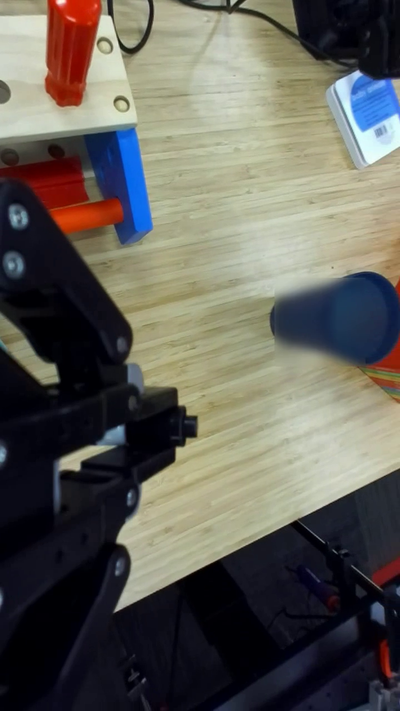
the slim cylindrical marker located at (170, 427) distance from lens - 16.1 centimeters
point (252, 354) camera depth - 46.5 centimeters
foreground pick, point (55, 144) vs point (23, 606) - point (23, 606)
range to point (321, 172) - 47.7 centimeters
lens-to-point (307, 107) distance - 46.2 centimeters
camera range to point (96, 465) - 14.3 centimeters
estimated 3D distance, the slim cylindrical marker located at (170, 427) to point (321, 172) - 42.7 centimeters
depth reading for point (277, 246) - 46.4 centimeters
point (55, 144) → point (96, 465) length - 32.5 centimeters
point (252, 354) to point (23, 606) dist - 40.3 centimeters
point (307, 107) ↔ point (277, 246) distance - 16.0 centimeters
